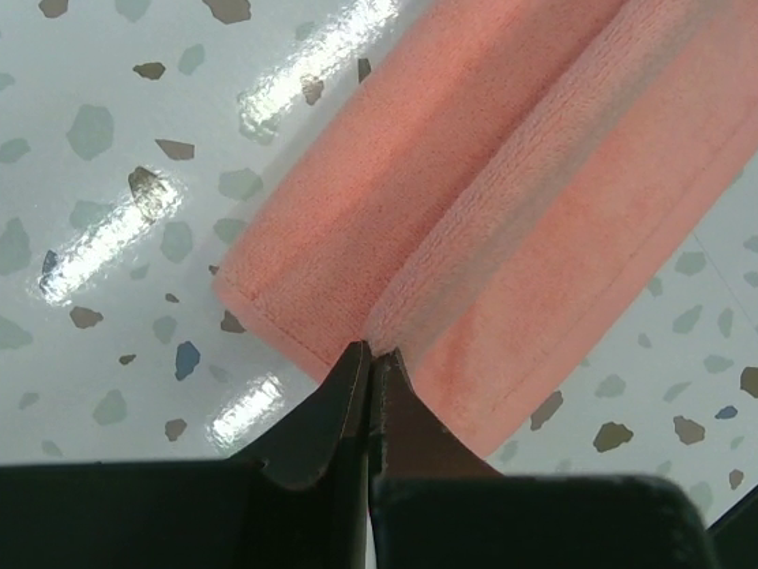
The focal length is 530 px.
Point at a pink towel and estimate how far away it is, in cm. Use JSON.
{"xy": [473, 228], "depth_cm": 13.5}
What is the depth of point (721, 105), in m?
0.22
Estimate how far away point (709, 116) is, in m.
0.22
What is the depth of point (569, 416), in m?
0.24
